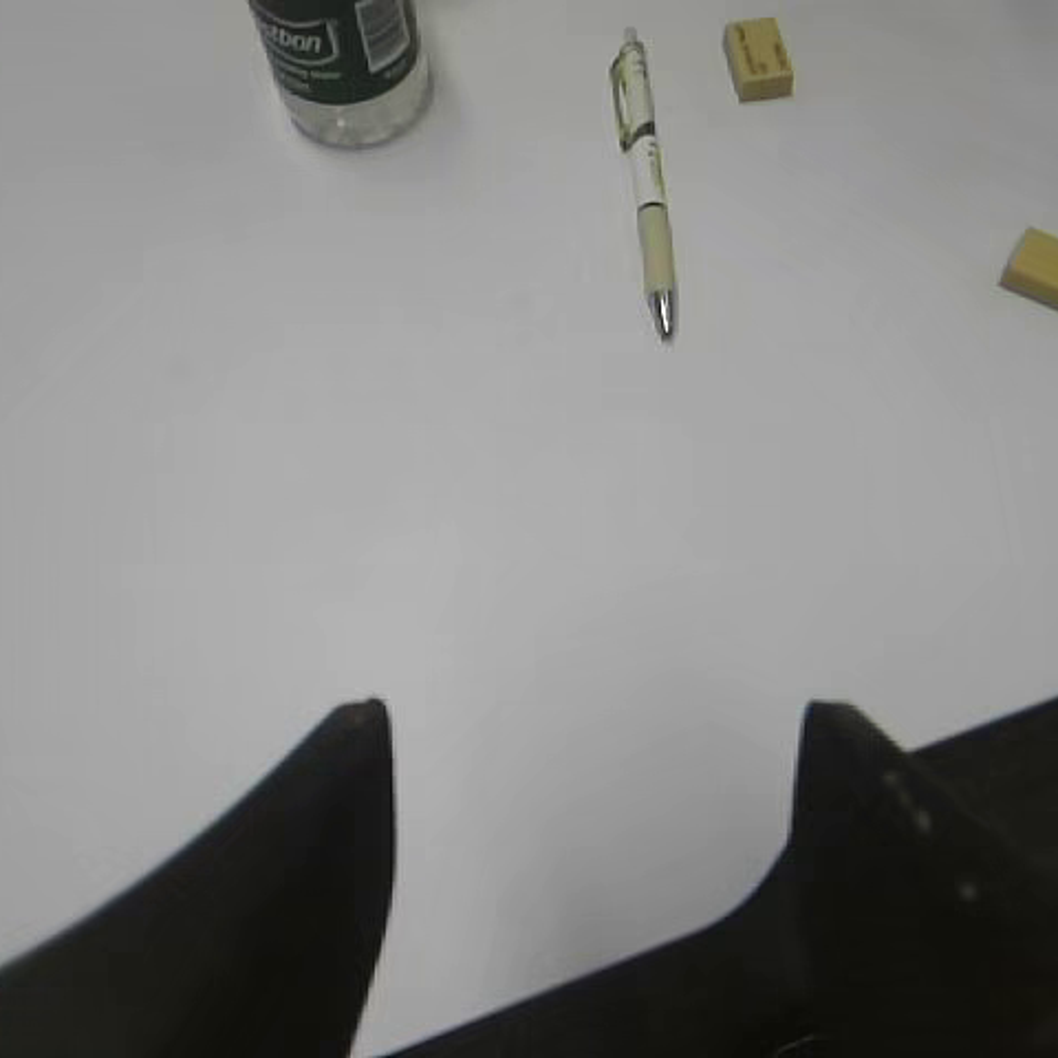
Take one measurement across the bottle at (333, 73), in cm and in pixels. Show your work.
True size ≈ 5.8 cm
Edge pixels: (274, 73), (428, 73)
Size in pixels = 428 − 274 = 154 px
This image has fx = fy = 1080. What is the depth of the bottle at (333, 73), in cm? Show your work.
Depth = focal length × true size ÷ size in pixels = 1080 × 5.8 ÷ 154 = 40.7 cm
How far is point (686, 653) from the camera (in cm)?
33.7
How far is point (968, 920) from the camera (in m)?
0.08
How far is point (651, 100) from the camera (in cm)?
43.0
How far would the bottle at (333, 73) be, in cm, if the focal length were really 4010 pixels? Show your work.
Depth = focal length × true size ÷ size in pixels = 4010 × 5.8 ÷ 154 = 151.0 cm
